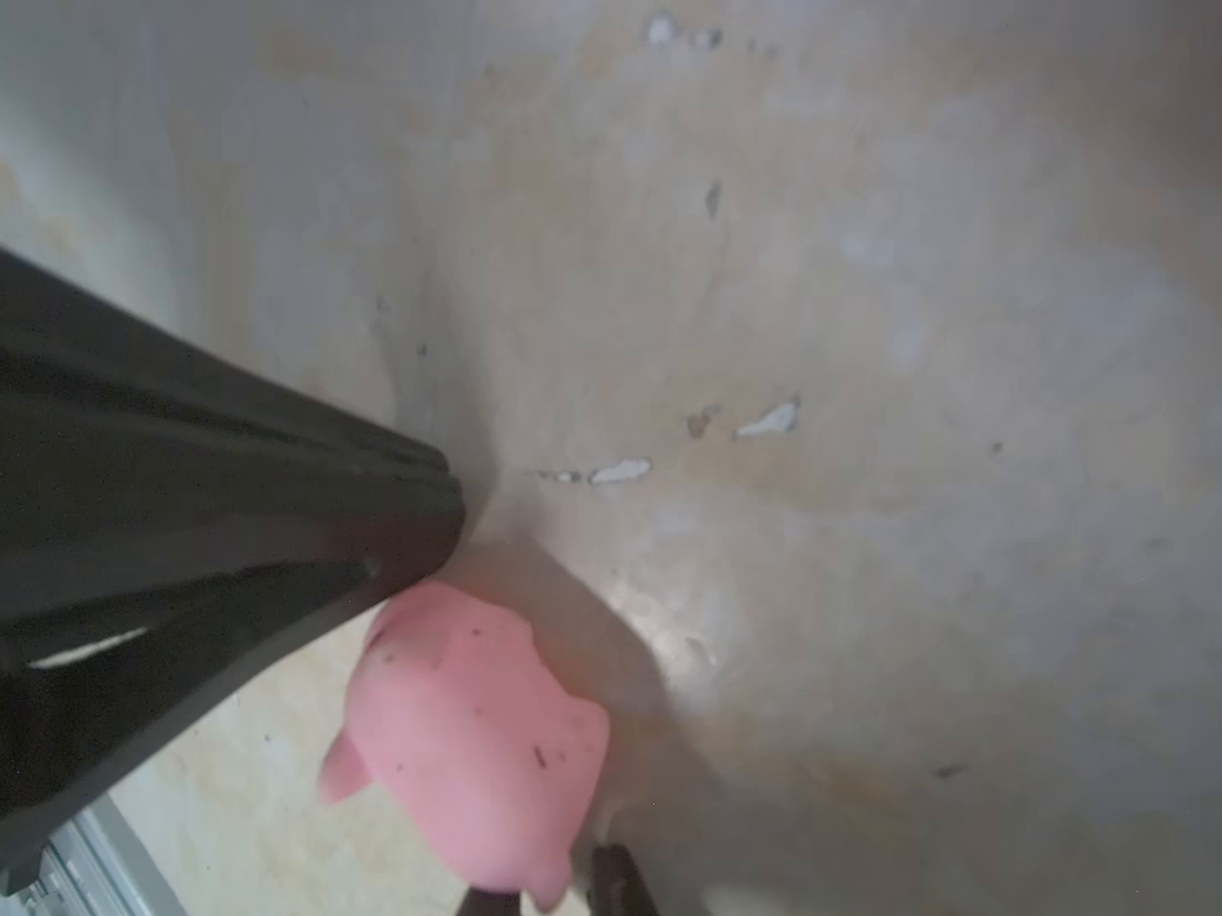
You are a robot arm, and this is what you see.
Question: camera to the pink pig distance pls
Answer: 3.0 inches.

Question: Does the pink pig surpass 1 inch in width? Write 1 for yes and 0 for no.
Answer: 1

